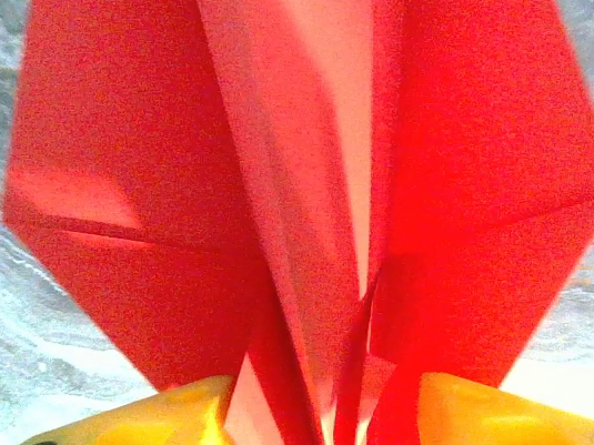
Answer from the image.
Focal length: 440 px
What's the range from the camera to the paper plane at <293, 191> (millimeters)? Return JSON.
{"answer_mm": 93}
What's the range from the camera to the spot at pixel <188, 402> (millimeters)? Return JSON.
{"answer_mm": 77}
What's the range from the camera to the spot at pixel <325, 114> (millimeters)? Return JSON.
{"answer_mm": 94}
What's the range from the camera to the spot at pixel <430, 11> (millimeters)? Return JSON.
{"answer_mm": 98}
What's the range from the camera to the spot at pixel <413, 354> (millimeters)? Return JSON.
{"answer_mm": 98}
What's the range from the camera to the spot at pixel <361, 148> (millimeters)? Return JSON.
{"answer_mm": 99}
